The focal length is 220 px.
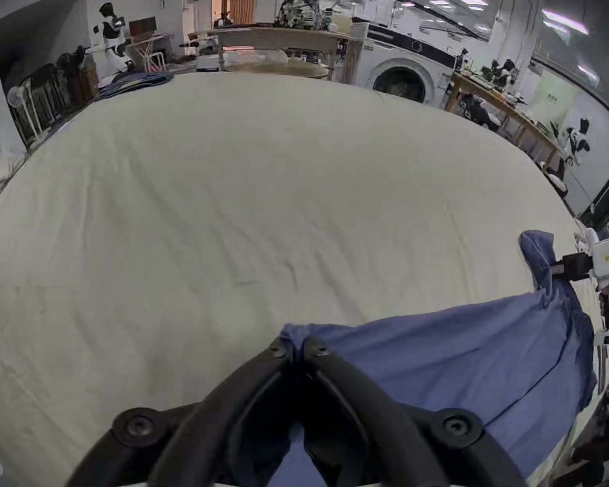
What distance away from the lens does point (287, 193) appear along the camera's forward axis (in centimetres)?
26.4

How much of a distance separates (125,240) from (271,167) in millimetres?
207

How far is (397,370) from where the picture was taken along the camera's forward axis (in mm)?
142

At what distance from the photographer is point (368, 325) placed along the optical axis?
17.4cm

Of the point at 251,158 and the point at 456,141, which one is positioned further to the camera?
the point at 456,141

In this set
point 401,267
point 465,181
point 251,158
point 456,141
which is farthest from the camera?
point 456,141

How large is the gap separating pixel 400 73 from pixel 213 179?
134.6 cm

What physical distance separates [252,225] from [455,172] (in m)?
0.424

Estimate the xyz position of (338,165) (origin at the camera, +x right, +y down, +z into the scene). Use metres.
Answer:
(0.052, -0.116, 0.316)

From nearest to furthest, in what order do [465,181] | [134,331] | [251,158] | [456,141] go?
[134,331] → [251,158] → [465,181] → [456,141]

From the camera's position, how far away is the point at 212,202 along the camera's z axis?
0.237 m

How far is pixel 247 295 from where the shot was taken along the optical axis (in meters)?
0.186

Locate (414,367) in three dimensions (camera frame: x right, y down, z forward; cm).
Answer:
(8.7, 9.8, 14.4)

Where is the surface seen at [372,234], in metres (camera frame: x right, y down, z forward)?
(0.078, -0.010, 0.249)

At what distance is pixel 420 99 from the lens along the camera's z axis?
1088 millimetres

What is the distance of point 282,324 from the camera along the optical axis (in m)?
0.178

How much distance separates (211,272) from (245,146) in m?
0.212

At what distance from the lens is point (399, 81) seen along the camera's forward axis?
1016 millimetres

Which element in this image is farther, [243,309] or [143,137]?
[143,137]

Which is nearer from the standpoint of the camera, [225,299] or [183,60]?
[225,299]

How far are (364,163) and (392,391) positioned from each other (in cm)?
30.9

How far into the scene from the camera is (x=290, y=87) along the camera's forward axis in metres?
0.537

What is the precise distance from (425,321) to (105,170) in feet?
1.499
